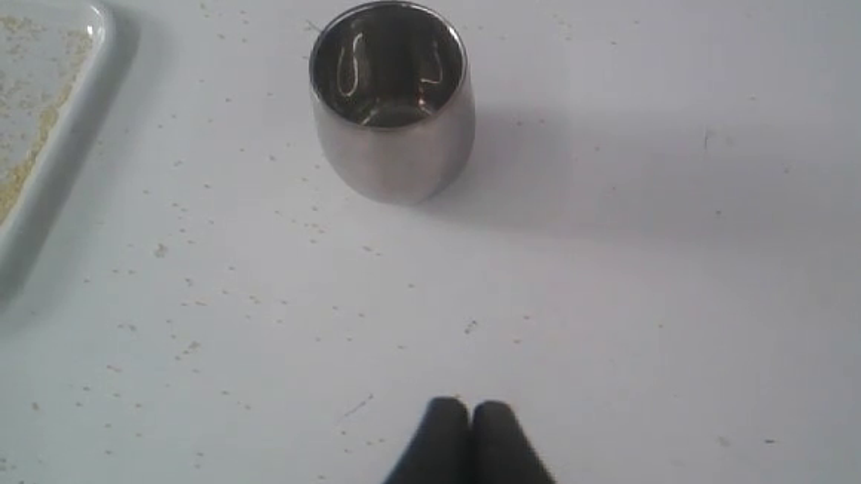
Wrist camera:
* **required jaw opening for the small steel cup at (391, 86):** 7 cm
